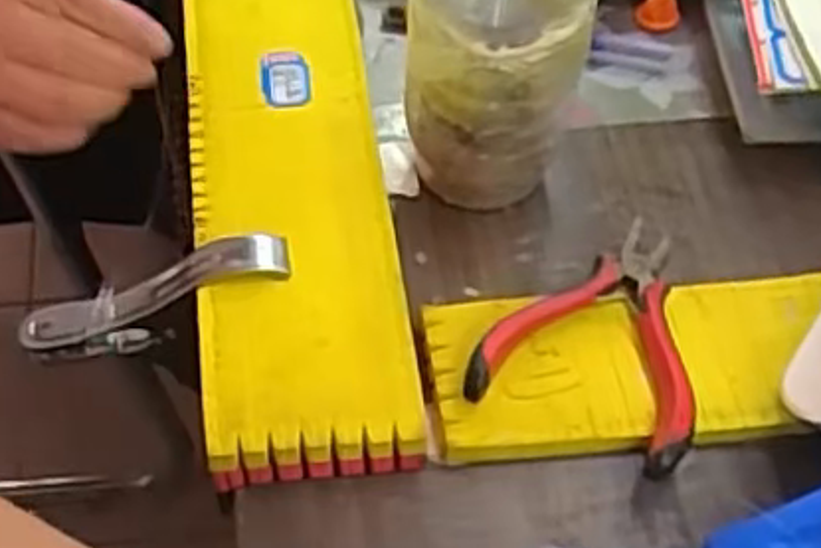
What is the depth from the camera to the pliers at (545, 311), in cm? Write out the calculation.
Edge pixels: (643, 230), (645, 469)
Actual size parallel to the image plane ≈ 9.3 cm
Size in the image = sqrt((645 - 643)^2 + (469 - 230)^2) = 239 px
Focal length ≈ 1160 px
Distance from the camera = focal length * actual size / size in the image = 1160 * 9.3 / 239 = 45.1 cm
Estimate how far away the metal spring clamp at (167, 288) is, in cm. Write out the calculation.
Edge pixels: (28, 352), (288, 249)
Actual size parallel to the image plane ≈ 11.7 cm
Size in the image = sqrt((288 - 28)^2 + (352 - 249)^2) = 280 px
Distance from the camera = focal length * actual size / size in the image = 1160 * 11.7 / 280 = 48.5 cm
